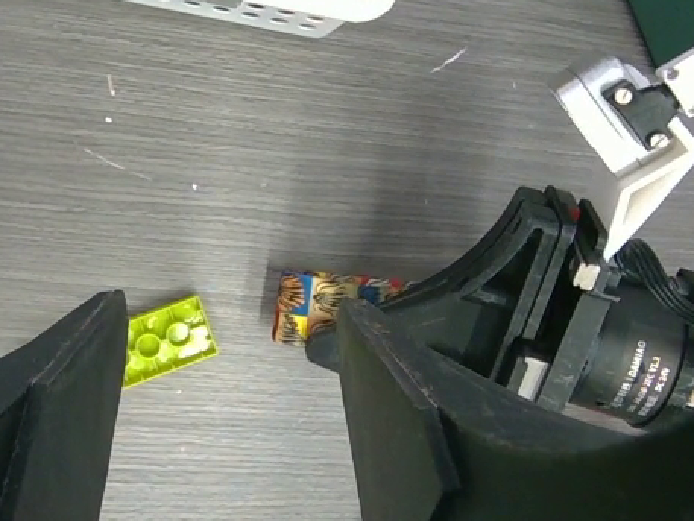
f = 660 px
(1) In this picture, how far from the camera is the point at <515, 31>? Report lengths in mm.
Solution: 389 millimetres.
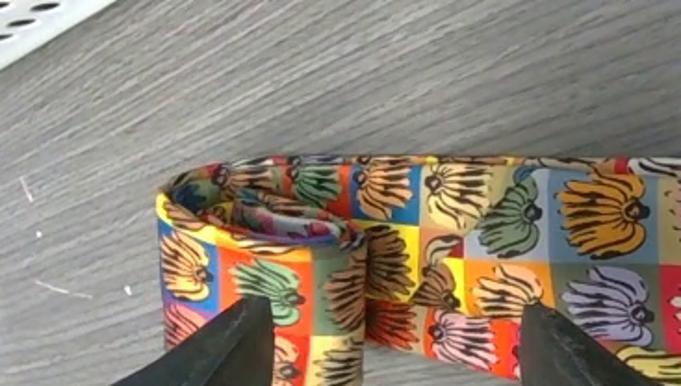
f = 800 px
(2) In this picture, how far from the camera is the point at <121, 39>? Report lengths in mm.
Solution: 262 millimetres.
